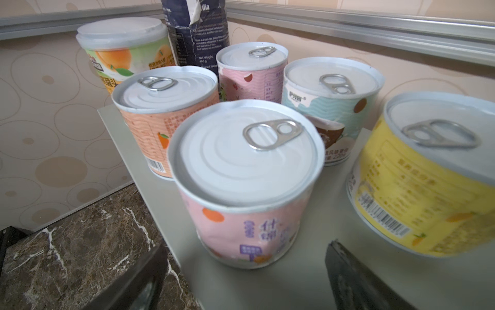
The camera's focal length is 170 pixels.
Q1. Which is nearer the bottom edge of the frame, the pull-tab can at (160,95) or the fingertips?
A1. The fingertips.

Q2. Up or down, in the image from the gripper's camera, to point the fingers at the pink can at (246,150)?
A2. Up.

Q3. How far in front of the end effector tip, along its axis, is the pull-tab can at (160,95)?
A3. About 6.5 centimetres.

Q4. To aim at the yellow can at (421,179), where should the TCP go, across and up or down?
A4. Right: 8.4 centimetres, then up: 4.0 centimetres.

